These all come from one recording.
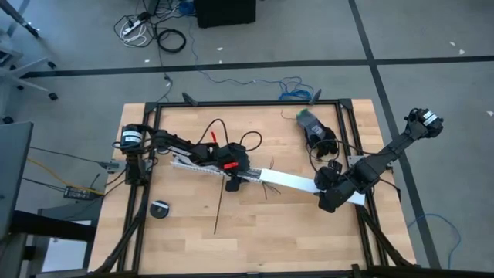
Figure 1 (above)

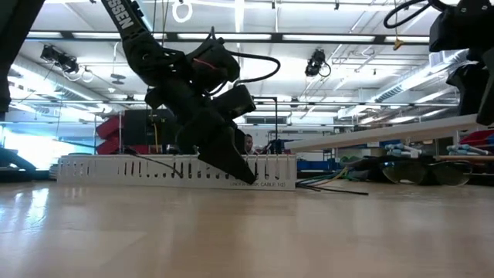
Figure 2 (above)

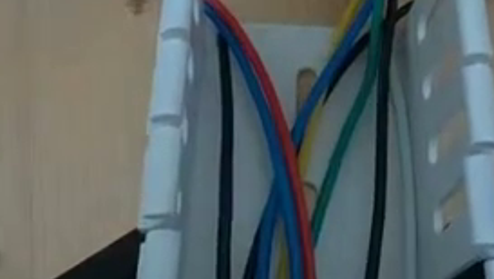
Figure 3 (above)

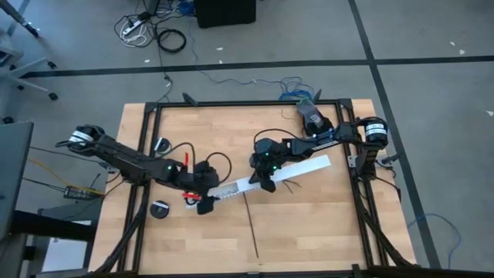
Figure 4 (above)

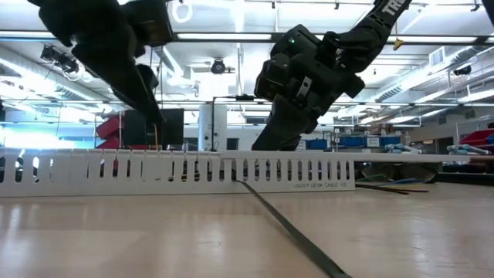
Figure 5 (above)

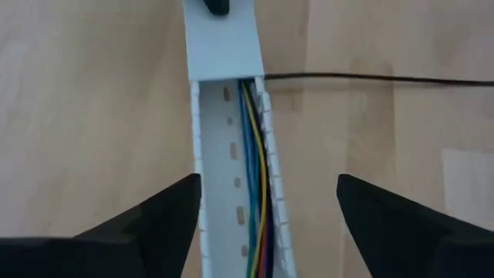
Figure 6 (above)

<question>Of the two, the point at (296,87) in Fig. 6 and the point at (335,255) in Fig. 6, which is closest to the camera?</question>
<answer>Should be the point at (335,255) in Fig. 6.</answer>
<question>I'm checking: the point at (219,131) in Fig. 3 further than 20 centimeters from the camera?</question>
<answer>no</answer>
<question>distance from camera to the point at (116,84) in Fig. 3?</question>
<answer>Roughly 13.2 centimeters from the viewpoint.</answer>
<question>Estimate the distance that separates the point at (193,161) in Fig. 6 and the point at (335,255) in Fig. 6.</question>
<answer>approx 13.5 centimeters</answer>
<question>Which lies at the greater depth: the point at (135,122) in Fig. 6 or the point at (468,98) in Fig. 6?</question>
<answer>The point at (468,98) in Fig. 6 is farther.</answer>
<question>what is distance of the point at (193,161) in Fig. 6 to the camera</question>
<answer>20.5 centimeters from the camera.</answer>
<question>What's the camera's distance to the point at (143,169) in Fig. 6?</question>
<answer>Roughly 19.9 centimeters.</answer>
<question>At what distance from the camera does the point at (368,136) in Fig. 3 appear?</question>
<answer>I'd estimate 13.1 centimeters.</answer>
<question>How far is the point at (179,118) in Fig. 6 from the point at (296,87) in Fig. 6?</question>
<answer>They're about 10.9 centimeters apart.</answer>
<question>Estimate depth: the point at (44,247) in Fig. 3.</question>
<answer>Approximately 11.6 centimeters.</answer>
